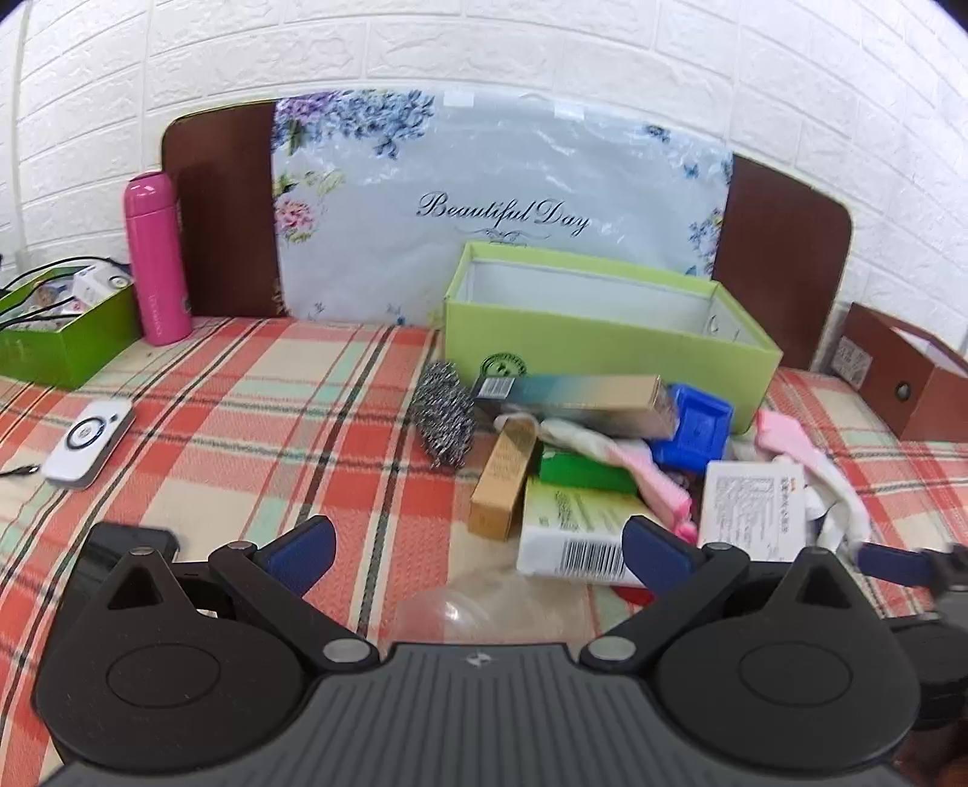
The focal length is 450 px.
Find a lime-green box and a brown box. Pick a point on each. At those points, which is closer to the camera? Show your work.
Lime-green box: pixel (519, 334), depth ≈ 32.3 cm
Brown box: pixel (499, 496), depth ≈ 25.1 cm
Depths: 25.1 < 32.3
Closer to the camera: brown box
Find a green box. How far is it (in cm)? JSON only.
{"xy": [95, 342], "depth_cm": 35.1}
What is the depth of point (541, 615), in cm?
21.9
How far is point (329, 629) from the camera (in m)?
0.065
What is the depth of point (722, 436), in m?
0.279
